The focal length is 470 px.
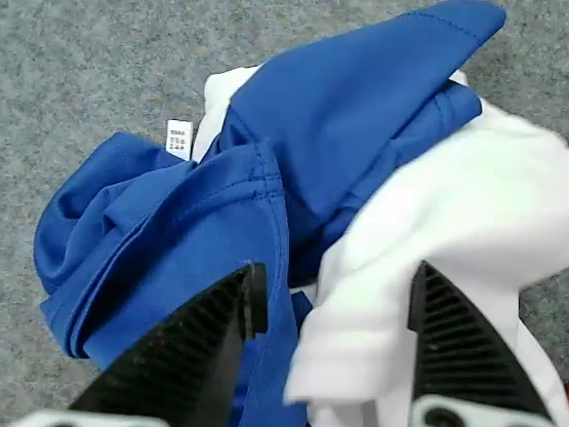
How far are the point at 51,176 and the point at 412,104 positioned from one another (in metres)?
0.175

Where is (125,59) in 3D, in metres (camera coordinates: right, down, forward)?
(-0.079, -0.077, 0.231)

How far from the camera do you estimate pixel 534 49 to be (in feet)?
0.709

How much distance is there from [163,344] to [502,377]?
64 mm

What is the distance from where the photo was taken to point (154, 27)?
0.230 m

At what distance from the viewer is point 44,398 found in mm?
229

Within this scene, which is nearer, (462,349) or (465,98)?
(462,349)

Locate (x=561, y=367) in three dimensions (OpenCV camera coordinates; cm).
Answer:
(12.5, 7.0, 21.3)

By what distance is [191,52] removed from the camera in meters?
0.228

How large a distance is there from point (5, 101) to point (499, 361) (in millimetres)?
247

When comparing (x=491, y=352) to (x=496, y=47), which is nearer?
(x=491, y=352)

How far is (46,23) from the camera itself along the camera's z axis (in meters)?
0.236

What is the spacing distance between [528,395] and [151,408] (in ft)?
0.212

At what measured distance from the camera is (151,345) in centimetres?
9.6

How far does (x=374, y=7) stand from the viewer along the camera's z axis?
222 millimetres

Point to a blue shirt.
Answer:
(308, 114)

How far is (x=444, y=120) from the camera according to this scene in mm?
166

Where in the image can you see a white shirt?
(482, 218)

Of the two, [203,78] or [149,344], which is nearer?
[149,344]
